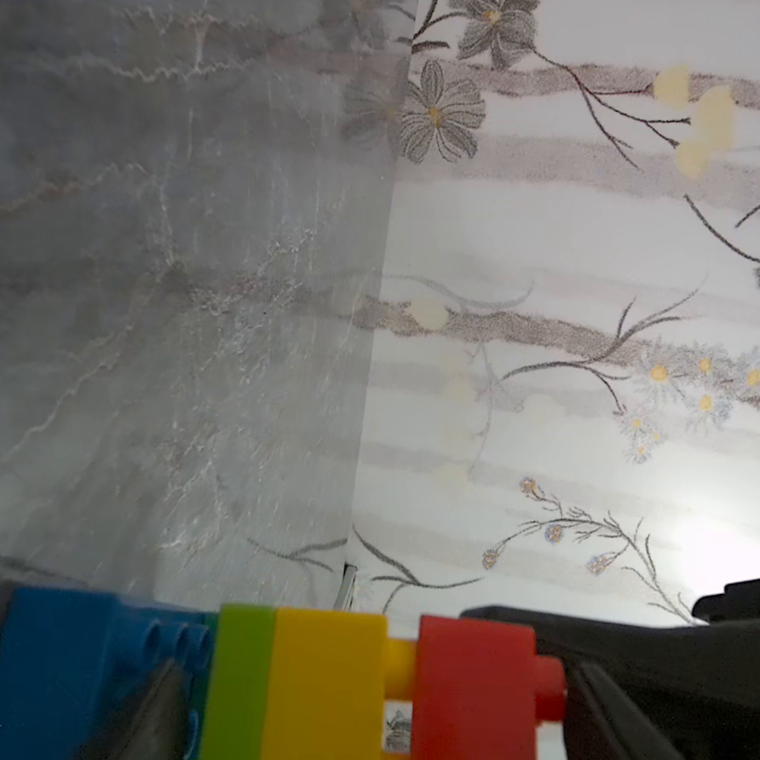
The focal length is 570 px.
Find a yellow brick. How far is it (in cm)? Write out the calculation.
Location: (321, 729)
Opposite edges: (263, 726), (382, 740)
Apparent size = √((382 − 263)² + (740 − 726)²) = 120 px
Actual size ≈ 1.9 cm
Depth = focal length × actual size / apparent size = 570 × 1.9 / 120 = 9.0 cm
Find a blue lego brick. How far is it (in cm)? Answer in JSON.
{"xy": [83, 644], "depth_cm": 9.6}
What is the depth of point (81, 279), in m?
0.108
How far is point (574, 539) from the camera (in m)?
0.718
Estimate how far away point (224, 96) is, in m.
0.160
